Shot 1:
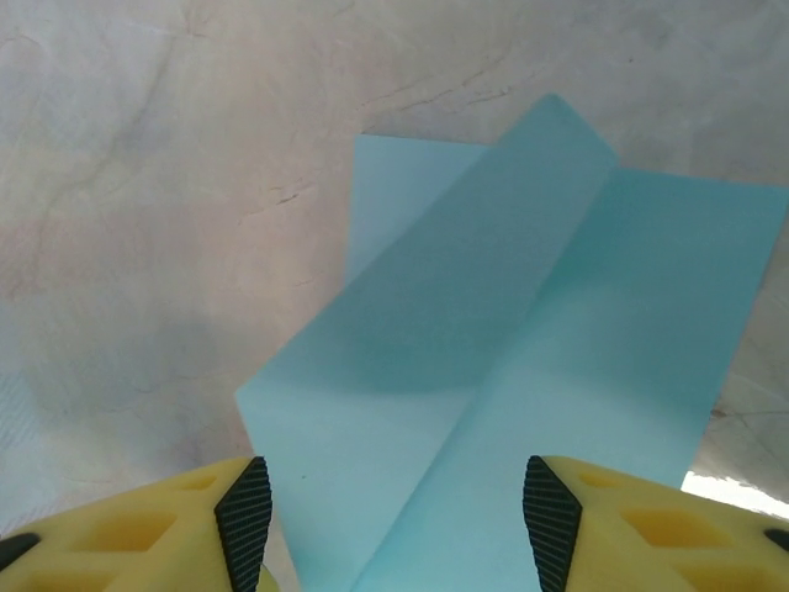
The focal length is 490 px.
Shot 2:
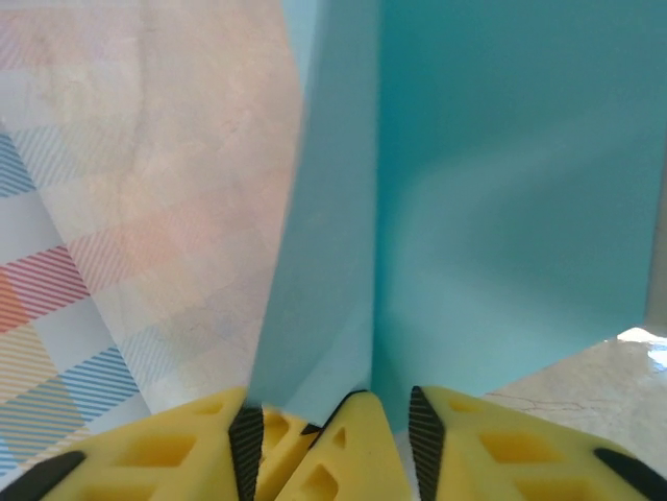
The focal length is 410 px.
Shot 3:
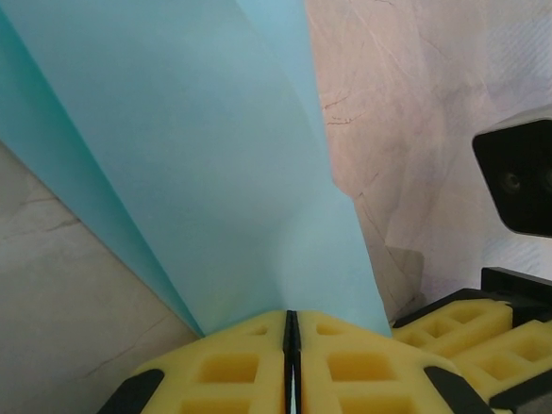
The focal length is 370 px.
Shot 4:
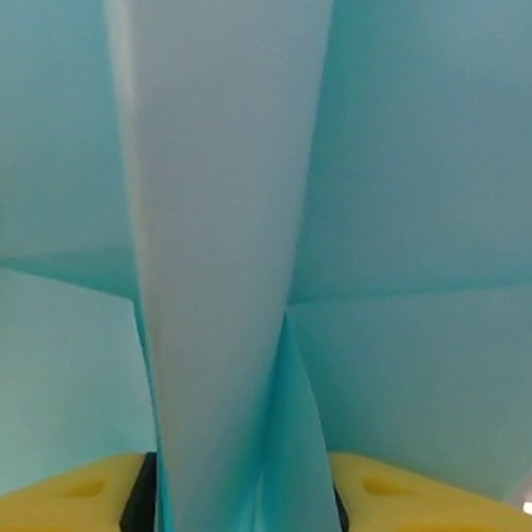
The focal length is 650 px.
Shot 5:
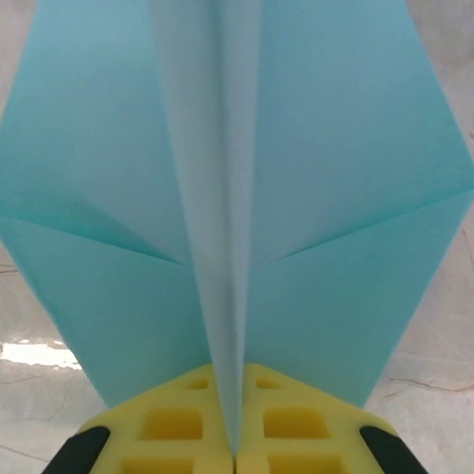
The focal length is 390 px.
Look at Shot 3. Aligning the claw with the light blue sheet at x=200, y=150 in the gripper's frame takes 0.02 metres left and 0.05 metres up.
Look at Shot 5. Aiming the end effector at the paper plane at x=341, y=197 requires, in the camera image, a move up.
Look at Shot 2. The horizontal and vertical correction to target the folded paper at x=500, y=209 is 0.04 metres right and 0.04 metres up.
